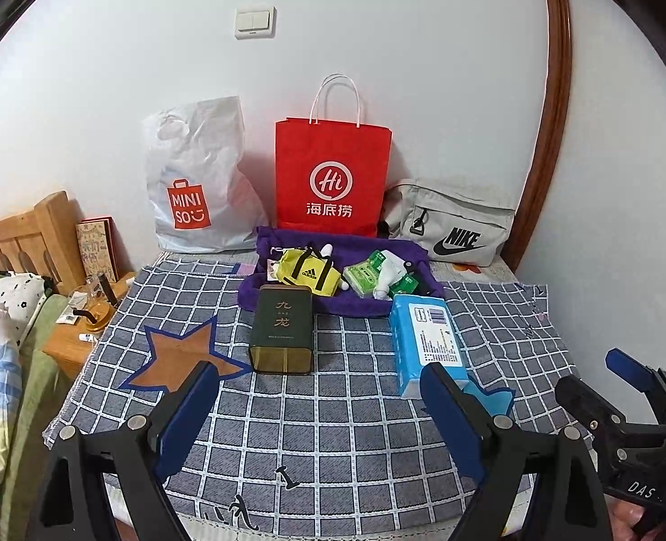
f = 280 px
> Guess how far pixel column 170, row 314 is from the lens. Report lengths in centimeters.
41.2 cm
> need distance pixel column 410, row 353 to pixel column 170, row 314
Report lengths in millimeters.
389 mm
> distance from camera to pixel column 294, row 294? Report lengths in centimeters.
39.8 cm
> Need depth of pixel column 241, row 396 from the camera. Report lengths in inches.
12.4 in
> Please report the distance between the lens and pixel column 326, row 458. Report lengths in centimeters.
26.5 cm
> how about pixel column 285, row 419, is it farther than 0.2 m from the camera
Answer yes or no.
yes
